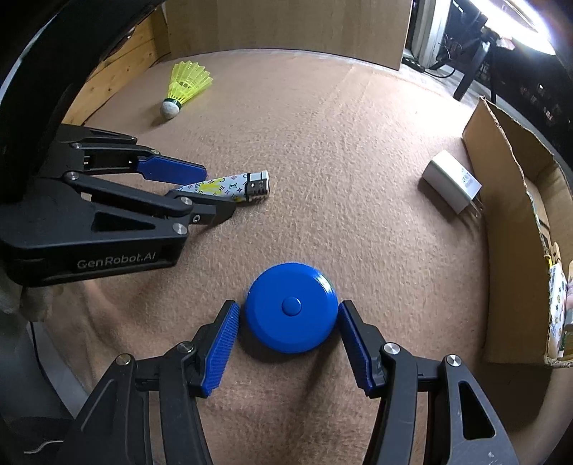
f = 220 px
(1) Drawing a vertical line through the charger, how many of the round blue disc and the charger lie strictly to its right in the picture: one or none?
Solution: None
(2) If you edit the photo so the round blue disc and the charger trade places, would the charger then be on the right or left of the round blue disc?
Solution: Left
